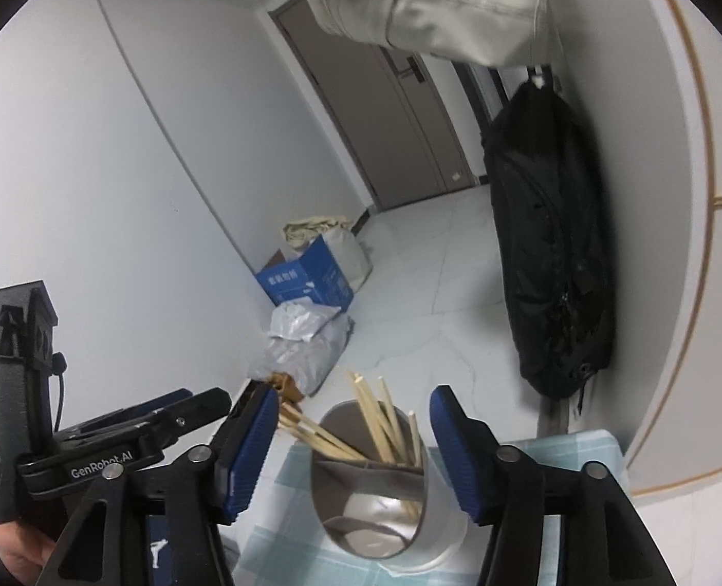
Prompt: What's the z-distance of the teal-and-white checked tablecloth located at (291, 471) from the camera (centimetres)?
Response: 41.3

Prompt: What's the z-distance of the grey cylindrical utensil holder located at (389, 517) from the camera (centimetres)?
Response: 28.2

Prompt: What's the z-distance of the spot at pixel (168, 220) from the camera (centimetres)?
Response: 109.9

Prompt: What's the z-distance of the spot at pixel (486, 395) from the camera (centimetres)?
Response: 84.7

Prompt: What's the z-distance of the spot at pixel (109, 444) from the camera (centimetres)?
Response: 9.3

Prompt: What's the z-distance of the spot at pixel (127, 119) from the camera (centimetres)?
Response: 91.7

